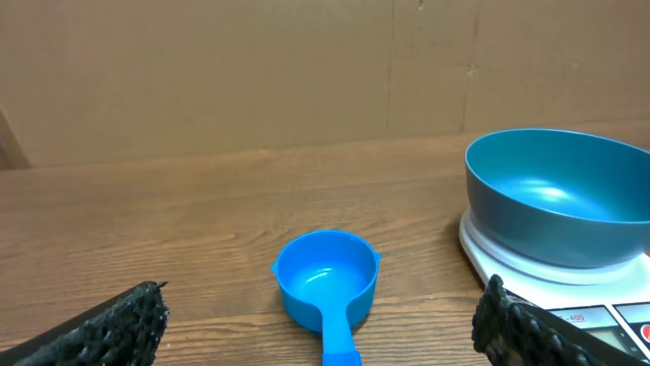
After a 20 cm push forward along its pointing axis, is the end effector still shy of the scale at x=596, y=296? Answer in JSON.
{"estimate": false}
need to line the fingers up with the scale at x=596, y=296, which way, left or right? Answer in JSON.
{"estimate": "right"}
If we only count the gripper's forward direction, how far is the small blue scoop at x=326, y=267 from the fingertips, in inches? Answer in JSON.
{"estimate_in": 7.2}
